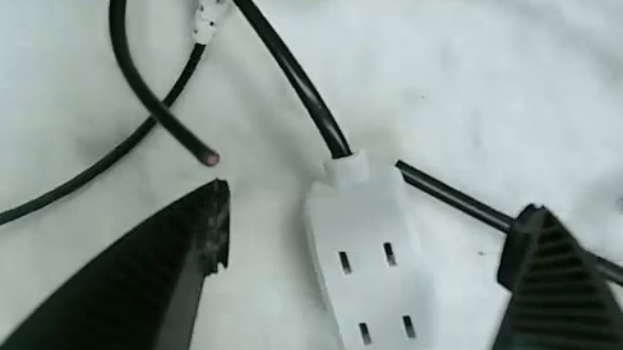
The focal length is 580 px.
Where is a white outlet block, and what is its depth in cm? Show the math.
Location: (372, 286)
Edge pixels: (314, 269), (419, 242)
Span in the image = √((419 - 314)² + (269 - 242)²) = 108 px
Actual span ≈ 3.1 cm
Depth = focal length × actual span / span in the image = 580 × 3.1 / 108 = 16.6 cm
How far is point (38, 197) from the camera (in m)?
0.22
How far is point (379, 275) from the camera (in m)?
0.16
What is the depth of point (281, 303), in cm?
19.3
